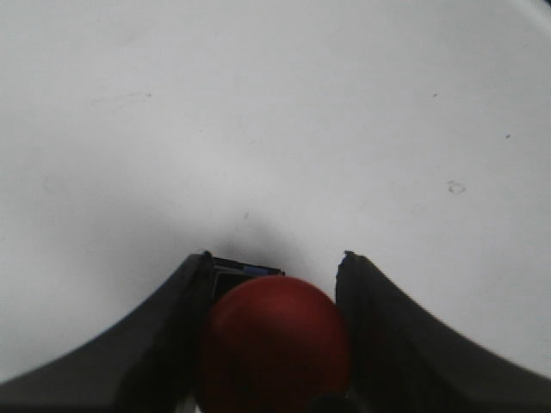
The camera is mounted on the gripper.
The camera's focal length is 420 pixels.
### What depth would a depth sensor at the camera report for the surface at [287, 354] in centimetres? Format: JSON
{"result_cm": 9.8}

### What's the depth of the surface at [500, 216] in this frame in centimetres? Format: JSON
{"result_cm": 21.3}

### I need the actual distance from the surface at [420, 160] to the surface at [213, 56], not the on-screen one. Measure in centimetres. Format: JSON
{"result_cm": 11.1}

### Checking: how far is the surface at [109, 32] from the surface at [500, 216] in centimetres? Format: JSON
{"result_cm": 20.4}

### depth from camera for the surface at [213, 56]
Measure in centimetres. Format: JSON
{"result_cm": 19.4}

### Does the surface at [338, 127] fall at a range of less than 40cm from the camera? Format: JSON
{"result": true}

